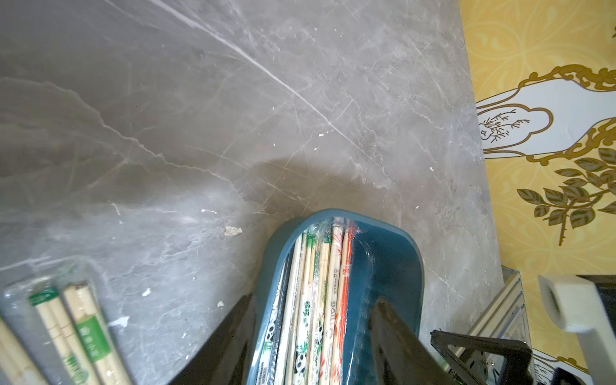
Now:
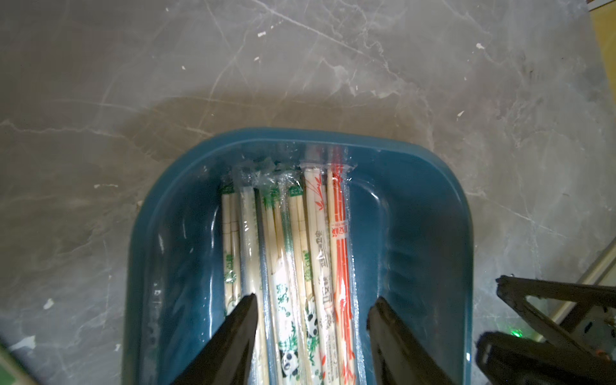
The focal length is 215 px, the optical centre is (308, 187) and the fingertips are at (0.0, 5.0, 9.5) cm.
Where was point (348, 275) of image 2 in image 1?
[346, 302]
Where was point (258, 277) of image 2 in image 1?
[293, 294]
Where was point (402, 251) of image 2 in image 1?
[379, 292]
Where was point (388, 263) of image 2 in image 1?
[368, 299]
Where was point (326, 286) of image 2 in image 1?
[334, 308]
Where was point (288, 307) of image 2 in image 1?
[308, 319]
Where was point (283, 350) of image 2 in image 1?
[299, 352]
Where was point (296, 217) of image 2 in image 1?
[323, 257]
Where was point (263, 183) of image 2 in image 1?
[309, 231]
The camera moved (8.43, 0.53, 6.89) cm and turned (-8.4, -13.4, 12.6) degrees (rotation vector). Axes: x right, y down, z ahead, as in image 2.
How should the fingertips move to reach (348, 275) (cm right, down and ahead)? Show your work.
In image 1: (346, 302)
Lens distortion: small
Without the rotation = (346, 302) rotated by (8.4, 13.4, -12.6) degrees = (419, 255)
Shift in x = 419 − 348 = 71 px
Pixels from centre = 419 − 308 = 111 px
Depth = (focal length × move right − pixels from centre × move ahead) / shift = (215 × 8.43 − 111 × 6.89) / 71 = (1812.45 − 764.79) / 71 = 1047.66 / 71 = 14.8 cm
Right of the camera ≈ 2.7 cm
Down from the camera ≈ 5.7 cm
Offset = (right, down, depth) − fingertips = (2.7, 5.7, 14.8) − (0.0, 5.0, 9.5) = (2.7, 0.7, 5.3) cm
Between the fingers? no
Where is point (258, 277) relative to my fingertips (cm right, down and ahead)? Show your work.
In image 1: (293, 294)
Lens distortion: small
Without the rotation = (293, 294) rotated by (8.4, 13.4, -12.6) degrees = (362, 254)
Shift in x = 362 − 258 = 104 px
Pixels from centre = 362 − 308 = 54 px
Depth = (focal length × move right − pixels from centre × move ahead) / shift = (215 × 8.43 − 54 × 6.89) / 104 = (1812.45 − 372.06) / 104 = 1440.39 / 104 = 13.8 cm
Right of the camera ≈ -3.2 cm
Down from the camera ≈ 5.4 cm
Offset = (right, down, depth) − fingertips = (-3.2, 5.4, 13.8) − (0.0, 5.0, 9.5) = (-3.2, 0.4, 4.3) cm
Between the fingers? no
